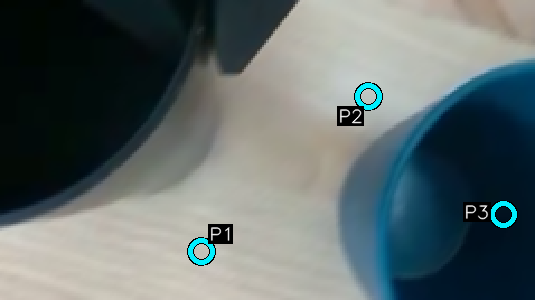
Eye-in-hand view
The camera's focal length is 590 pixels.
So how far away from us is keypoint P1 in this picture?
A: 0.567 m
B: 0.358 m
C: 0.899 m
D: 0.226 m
D
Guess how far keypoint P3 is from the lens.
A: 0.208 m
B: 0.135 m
A
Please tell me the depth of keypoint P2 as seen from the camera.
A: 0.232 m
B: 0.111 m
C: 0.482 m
A
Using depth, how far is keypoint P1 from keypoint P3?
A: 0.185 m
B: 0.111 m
B
